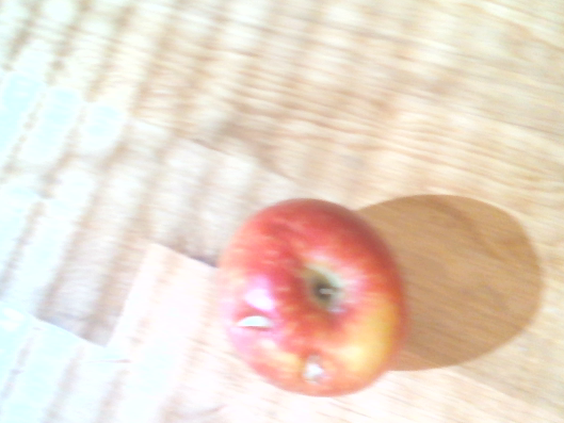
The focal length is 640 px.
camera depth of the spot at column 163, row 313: 27 cm.
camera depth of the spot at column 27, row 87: 30 cm.
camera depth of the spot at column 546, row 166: 28 cm.
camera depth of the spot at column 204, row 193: 28 cm.
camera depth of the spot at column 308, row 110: 29 cm.
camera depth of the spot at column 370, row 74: 29 cm.
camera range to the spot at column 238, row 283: 21 cm.
